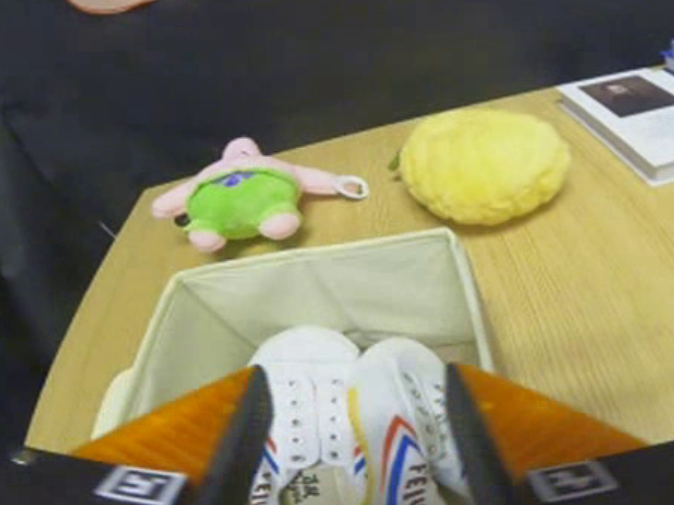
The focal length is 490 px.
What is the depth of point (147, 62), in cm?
82.2
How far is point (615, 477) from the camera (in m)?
0.07
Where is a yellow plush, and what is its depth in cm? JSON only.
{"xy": [481, 159], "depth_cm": 42.8}
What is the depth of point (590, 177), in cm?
49.0
